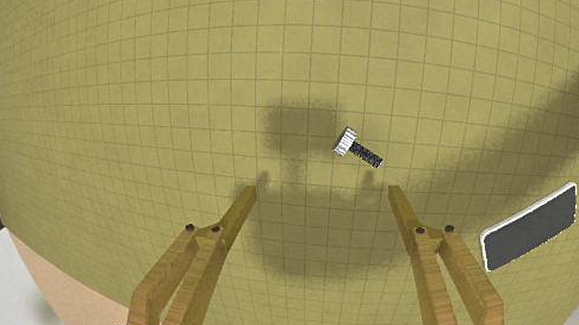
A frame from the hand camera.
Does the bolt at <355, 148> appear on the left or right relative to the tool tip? right
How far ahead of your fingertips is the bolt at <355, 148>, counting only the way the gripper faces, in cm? 5.1 centimeters
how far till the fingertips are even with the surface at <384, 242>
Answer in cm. 6.6 centimeters
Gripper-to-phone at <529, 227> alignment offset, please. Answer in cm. right 23.2 centimeters / down 8.1 centimeters
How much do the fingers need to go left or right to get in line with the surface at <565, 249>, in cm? right 33.7 centimeters
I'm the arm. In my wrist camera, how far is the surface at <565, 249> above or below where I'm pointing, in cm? down 13.7 centimeters
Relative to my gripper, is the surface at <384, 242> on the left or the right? right
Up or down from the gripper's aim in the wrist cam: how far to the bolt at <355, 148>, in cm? up 1.3 centimeters
